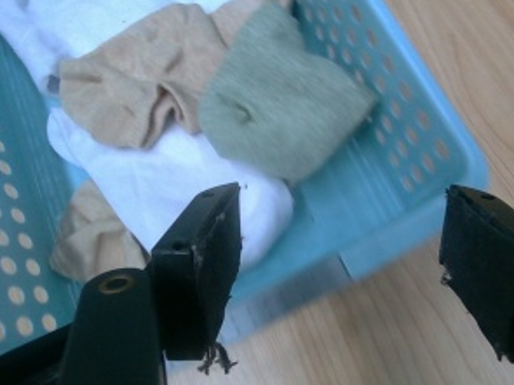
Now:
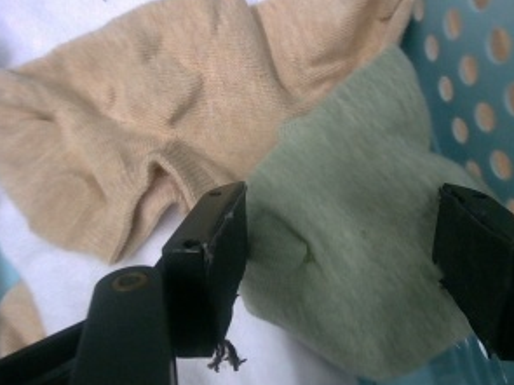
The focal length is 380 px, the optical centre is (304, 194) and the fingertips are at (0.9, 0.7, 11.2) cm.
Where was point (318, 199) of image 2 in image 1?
[248, 86]
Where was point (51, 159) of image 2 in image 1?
[101, 100]
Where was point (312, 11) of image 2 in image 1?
[240, 8]
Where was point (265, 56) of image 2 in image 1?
[216, 34]
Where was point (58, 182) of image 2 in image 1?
[106, 109]
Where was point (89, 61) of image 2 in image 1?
[118, 49]
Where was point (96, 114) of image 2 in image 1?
[125, 75]
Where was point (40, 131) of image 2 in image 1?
[94, 87]
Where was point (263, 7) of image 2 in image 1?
[214, 14]
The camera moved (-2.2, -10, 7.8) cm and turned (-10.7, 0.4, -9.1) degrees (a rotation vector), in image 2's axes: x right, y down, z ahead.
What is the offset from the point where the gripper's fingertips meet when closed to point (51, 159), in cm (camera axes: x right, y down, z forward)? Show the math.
Same point in image 1: (101, 100)
Lens distortion: small
Without the rotation = (101, 100) rotated by (10.7, -0.4, 9.1) degrees = (107, -15)
Shift in y = -15 - 159 = -174 px
Pixels from centre = -15 - 194 = -209 px
Depth = (focal length × move down - pixels from centre × move ahead) / shift = (380 × (-10) - (-209) × 7.8) / (-174) = (-3800 - (-1630.2)) / (-174) = -2169.8 / (-174) = 12.5 cm
Right of the camera = (x - centre x) × depth / focal length = (51 - 304) × 12.5 / 380 = -8.3 cm
Down from the camera = (y - centre y) × depth / focal length = (159 - 194) × 12.5 / 380 = -1.2 cm
Offset = (right, down, depth) - fingertips = (-8.3, -1.2, 12.5) - (0.9, 0.7, 11.2) = (-9.2, -1.9, 1.3) cm
Between the fingers? no
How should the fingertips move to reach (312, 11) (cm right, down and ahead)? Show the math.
Same point in image 1: (240, 8)
Lens distortion: small
Without the rotation = (240, 8) rotated by (10.7, -0.4, 9.1) degrees = (269, -100)
Shift in y = -100 - 11 = -111 px
Pixels from centre = -100 - 194 = -294 px
Depth = (focal length × move down - pixels from centre × move ahead) / shift = (380 × (-10) - (-294) × 7.8) / (-111) = (-3800 - (-2293.2)) / (-111) = -1506.8 / (-111) = 13.6 cm
Right of the camera = (x - centre x) × depth / focal length = (312 - 304) × 13.6 / 380 = 0.3 cm
Down from the camera = (y - centre y) × depth / focal length = (11 - 194) × 13.6 / 380 = -6.5 cm
Offset = (right, down, depth) - fingertips = (0.3, -6.5, 13.6) - (0.9, 0.7, 11.2) = (-0.6, -7.2, 2.4) cm
Between the fingers? no
